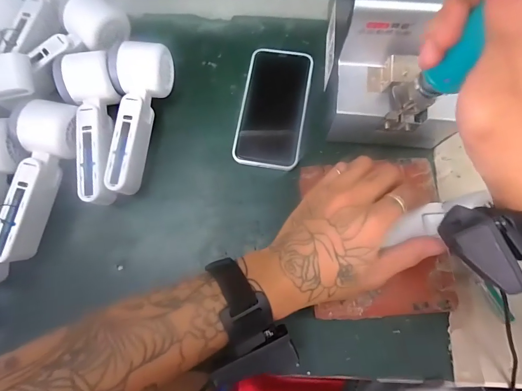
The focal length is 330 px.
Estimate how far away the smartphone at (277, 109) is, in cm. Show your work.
Opposite edges: (282, 50), (264, 166)
True span parallel to the image plane ≈ 13.7 cm
Apparent span = √((282 - 264)² + (166 - 50)²) = 117 px
Depth = focal length × true span / apparent span = 330 × 13.7 / 117 = 38.6 cm
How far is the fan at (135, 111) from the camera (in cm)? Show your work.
Opposite edges: (145, 41), (130, 195)
True span parallel to the image plane ≈ 16.7 cm
Apparent span = √((145 - 130)² + (195 - 41)²) = 155 px
Depth = focal length × true span / apparent span = 330 × 16.7 / 155 = 35.6 cm
